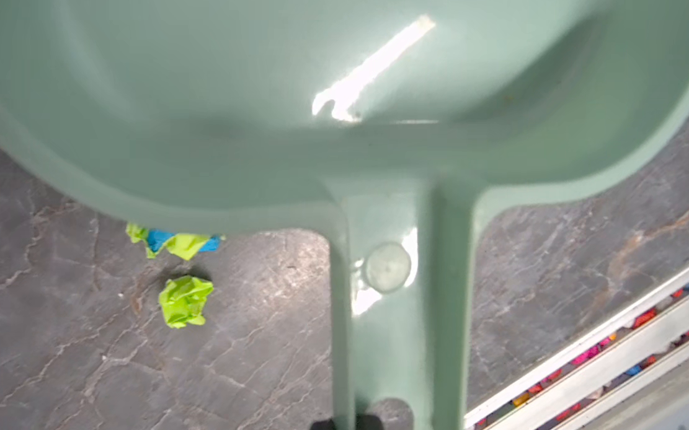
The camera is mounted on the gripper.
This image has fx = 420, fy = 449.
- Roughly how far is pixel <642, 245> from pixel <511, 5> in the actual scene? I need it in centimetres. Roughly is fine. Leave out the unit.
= 18
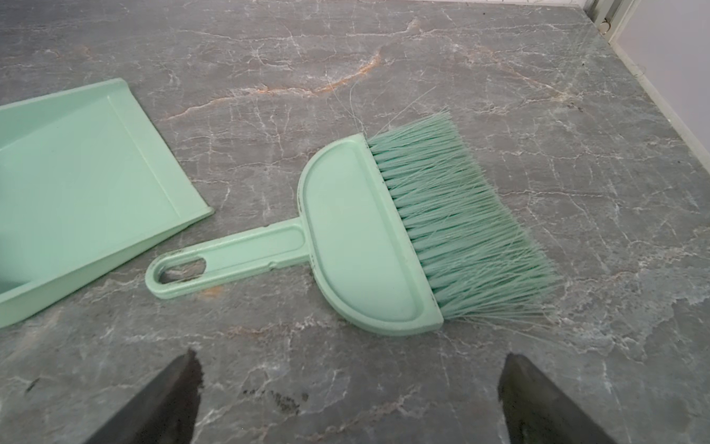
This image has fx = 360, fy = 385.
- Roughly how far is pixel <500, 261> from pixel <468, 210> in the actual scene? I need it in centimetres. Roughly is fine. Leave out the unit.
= 3
